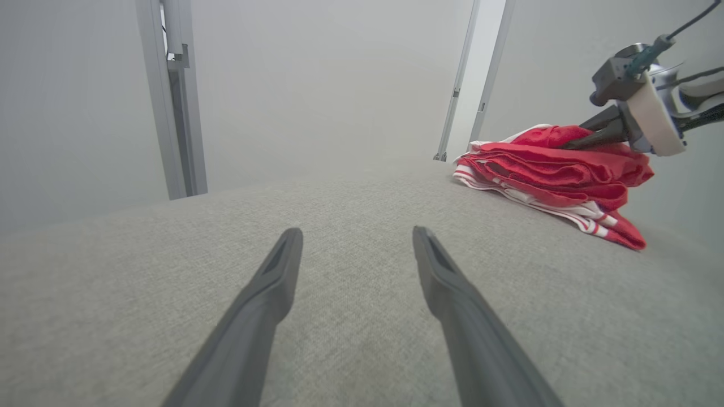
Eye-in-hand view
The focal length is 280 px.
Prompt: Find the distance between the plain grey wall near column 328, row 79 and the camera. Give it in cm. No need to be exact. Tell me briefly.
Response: Depth: 66 cm.

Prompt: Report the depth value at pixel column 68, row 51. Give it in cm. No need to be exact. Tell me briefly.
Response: That's 34 cm.

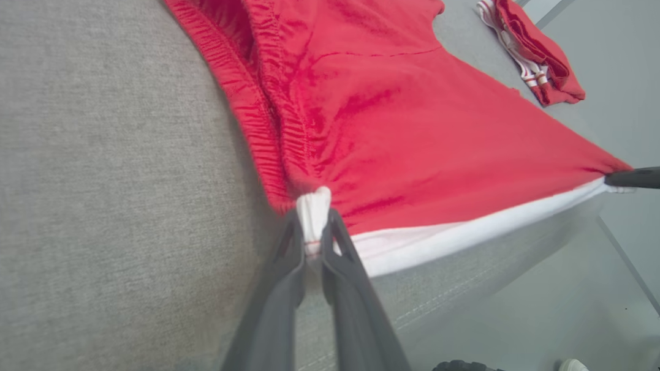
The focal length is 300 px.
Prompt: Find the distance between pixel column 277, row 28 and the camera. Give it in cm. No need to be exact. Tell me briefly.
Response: Depth: 16 cm.

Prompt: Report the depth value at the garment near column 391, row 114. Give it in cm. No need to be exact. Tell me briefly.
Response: That's 19 cm.

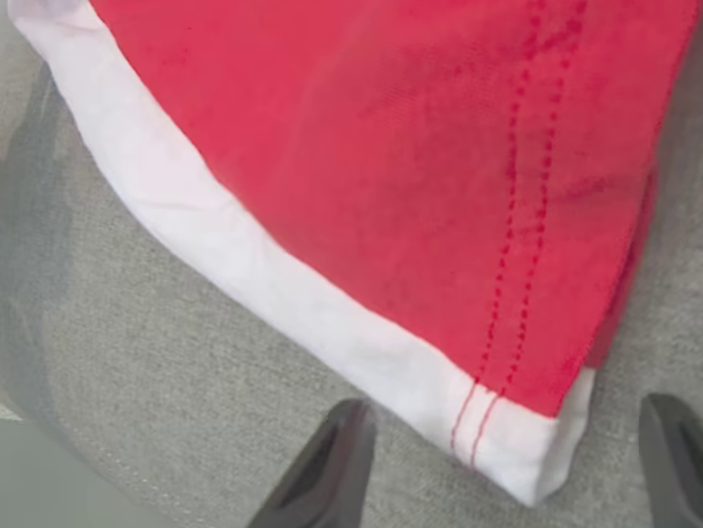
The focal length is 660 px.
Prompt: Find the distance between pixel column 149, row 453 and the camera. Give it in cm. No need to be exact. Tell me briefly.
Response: Depth: 18 cm.

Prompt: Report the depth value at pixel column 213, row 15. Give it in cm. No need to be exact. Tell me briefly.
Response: That's 20 cm.

